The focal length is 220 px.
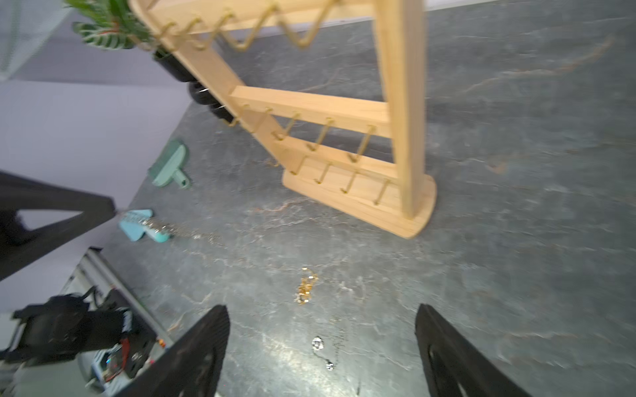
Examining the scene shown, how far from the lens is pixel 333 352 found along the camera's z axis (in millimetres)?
281

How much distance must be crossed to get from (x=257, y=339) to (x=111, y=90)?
2.224 feet

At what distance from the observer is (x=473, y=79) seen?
344mm

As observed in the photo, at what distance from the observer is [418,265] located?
27.9 cm

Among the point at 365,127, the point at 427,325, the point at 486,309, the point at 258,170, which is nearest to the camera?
the point at 427,325

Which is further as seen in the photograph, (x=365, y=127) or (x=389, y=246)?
(x=389, y=246)

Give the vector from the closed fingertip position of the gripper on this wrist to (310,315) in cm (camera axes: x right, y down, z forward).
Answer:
(-1.3, 10.8, 21.3)

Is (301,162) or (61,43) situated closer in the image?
(301,162)

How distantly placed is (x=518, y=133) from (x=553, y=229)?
12.0 centimetres

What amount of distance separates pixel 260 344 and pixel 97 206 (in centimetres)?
26.3

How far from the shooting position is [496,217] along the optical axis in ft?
0.874

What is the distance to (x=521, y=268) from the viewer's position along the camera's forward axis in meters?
0.240

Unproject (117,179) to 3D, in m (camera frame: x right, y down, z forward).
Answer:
(-0.561, -0.034, 0.615)

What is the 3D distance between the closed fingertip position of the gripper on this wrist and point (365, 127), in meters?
0.130

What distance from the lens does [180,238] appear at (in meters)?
0.476

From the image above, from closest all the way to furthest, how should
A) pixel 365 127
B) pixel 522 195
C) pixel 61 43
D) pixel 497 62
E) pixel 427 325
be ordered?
pixel 427 325, pixel 365 127, pixel 522 195, pixel 497 62, pixel 61 43

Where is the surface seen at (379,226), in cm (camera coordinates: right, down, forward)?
(8.2, 4.3, 30.6)

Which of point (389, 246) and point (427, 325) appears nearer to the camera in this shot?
point (427, 325)

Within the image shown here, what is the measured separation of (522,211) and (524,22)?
294 millimetres

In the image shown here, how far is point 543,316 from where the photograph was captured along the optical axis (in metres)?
0.221

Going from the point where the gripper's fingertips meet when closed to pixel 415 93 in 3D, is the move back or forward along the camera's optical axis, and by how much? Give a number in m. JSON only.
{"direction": "forward", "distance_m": 0.033}

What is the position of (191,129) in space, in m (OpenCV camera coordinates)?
(-0.359, -0.166, 0.624)

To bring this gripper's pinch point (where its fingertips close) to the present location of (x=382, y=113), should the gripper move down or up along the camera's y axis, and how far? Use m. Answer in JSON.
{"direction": "up", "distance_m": 0.103}

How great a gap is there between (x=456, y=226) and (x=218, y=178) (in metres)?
0.460

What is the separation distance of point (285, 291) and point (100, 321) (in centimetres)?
34.7

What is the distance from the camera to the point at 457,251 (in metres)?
0.268

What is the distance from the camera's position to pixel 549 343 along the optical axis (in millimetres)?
213
